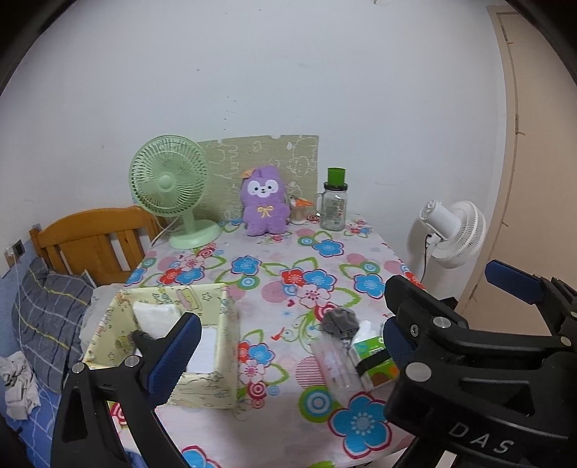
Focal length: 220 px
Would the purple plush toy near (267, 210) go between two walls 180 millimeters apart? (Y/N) Y
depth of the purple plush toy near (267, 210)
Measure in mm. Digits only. 624
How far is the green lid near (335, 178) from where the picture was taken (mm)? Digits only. 595
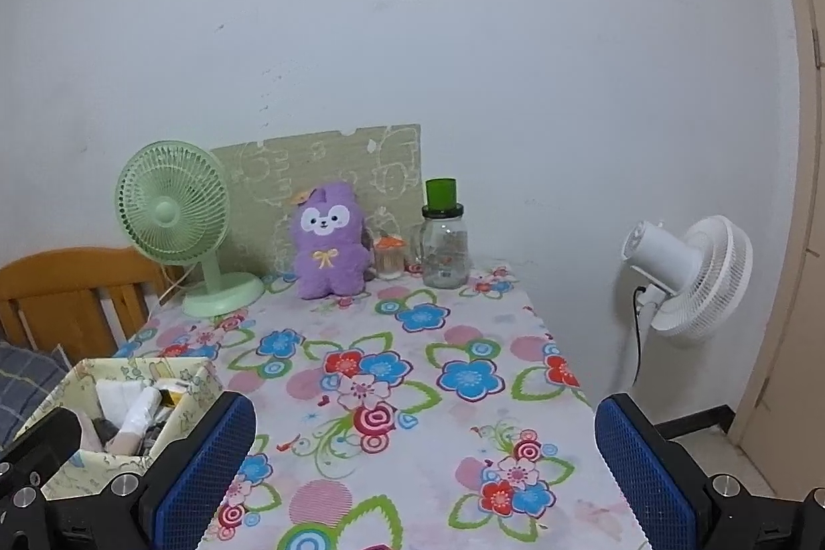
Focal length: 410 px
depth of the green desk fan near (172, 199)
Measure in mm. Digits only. 554
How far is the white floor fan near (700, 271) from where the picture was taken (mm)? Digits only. 671
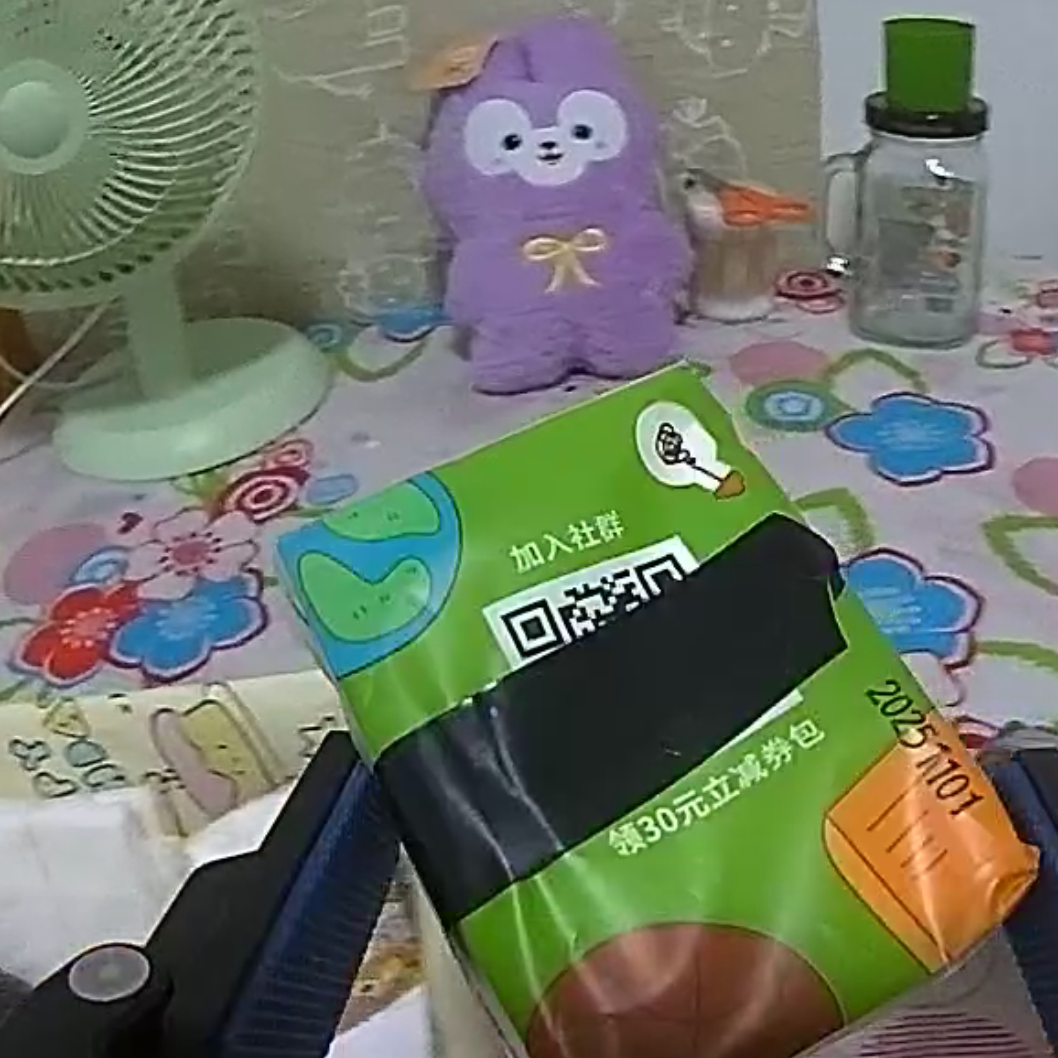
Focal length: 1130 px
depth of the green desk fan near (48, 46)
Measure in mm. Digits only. 406
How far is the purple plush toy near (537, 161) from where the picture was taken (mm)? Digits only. 602
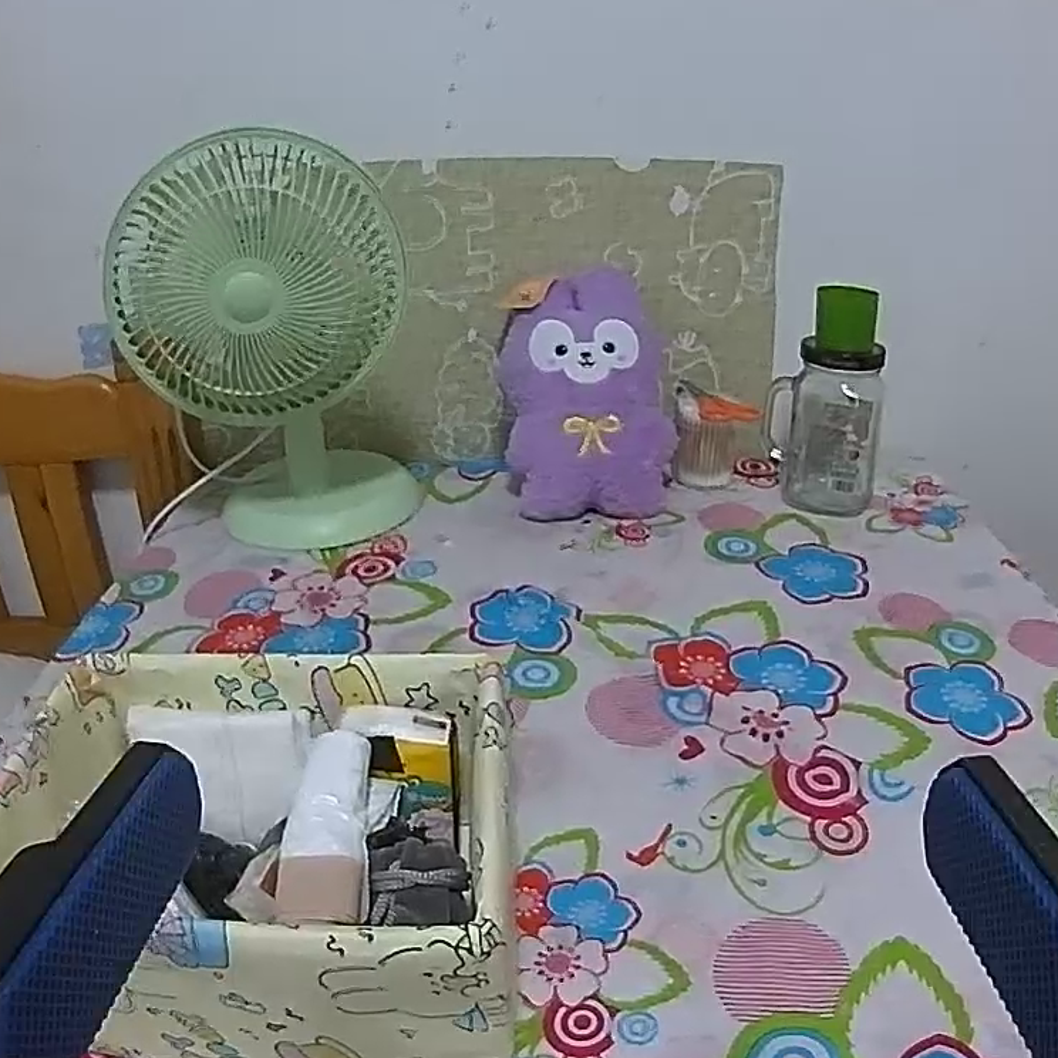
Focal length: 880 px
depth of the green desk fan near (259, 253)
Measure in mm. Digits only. 541
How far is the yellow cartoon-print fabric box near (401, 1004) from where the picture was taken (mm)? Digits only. 237
